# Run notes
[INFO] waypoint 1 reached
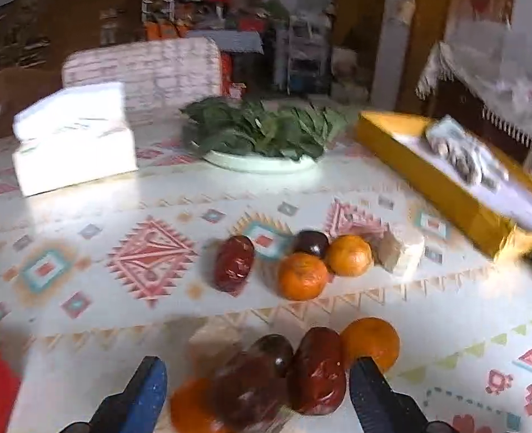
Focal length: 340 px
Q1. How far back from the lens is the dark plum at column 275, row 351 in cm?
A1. I'd estimate 16.6 cm.

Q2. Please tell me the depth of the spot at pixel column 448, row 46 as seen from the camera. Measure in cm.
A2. The spot at pixel column 448, row 46 sits about 151.7 cm away.

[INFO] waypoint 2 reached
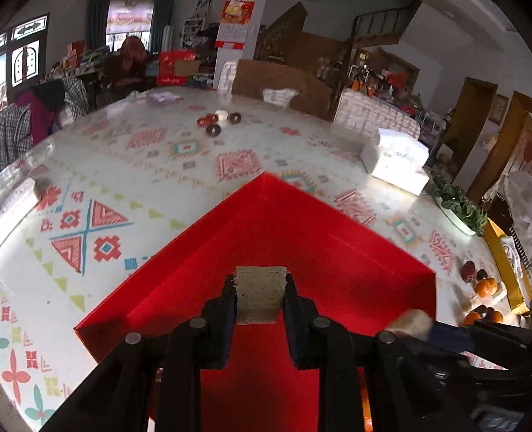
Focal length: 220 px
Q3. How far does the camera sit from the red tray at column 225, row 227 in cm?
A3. 21.1 cm from the camera.

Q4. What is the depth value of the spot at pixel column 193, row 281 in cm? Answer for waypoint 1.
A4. It's about 23.9 cm away.

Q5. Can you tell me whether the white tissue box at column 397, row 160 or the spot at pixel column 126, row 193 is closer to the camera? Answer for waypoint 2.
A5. That's the spot at pixel column 126, row 193.

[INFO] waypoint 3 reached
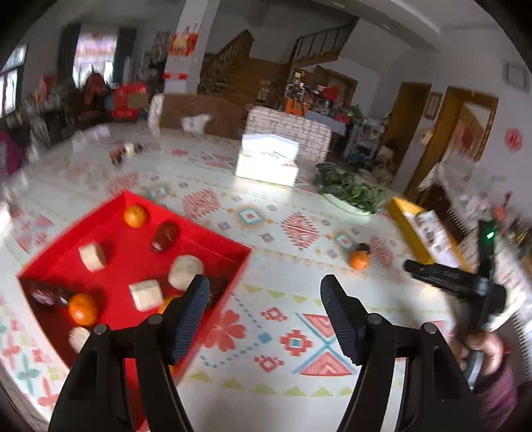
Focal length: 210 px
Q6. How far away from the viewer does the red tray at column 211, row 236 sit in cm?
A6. The depth is 25.7 cm.

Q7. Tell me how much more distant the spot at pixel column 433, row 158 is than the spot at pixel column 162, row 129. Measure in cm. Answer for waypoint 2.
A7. I'd say 250.8 cm.

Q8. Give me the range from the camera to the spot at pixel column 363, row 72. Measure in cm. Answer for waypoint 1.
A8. Somewhere near 324.2 cm.

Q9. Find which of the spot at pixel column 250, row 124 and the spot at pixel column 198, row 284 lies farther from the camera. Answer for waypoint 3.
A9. I'd go with the spot at pixel column 250, row 124.

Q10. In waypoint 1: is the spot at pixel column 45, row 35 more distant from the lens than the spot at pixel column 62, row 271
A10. yes

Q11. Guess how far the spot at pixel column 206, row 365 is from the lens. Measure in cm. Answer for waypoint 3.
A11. Roughly 15.8 cm.

